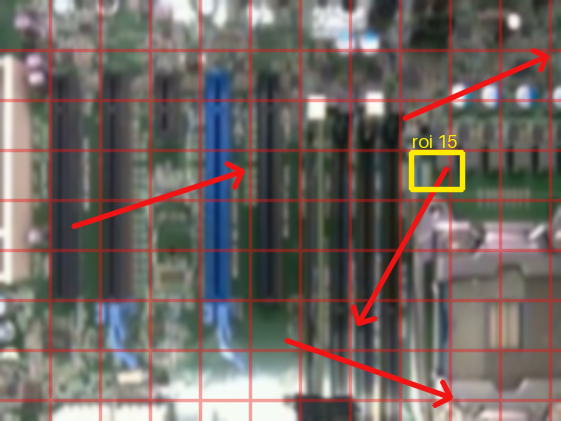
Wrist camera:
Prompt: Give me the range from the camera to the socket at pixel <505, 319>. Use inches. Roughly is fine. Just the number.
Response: 8

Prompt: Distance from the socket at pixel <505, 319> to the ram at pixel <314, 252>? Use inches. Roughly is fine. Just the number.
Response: 3

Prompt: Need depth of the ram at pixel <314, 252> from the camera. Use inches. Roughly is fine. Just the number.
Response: 8

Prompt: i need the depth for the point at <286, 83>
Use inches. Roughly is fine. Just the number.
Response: 8

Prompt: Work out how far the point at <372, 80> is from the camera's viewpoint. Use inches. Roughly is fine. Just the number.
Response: 8

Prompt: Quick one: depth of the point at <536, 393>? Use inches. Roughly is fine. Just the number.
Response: 8

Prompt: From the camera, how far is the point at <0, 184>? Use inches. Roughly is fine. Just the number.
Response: 8

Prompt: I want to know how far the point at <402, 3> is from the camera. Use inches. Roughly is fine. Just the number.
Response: 8

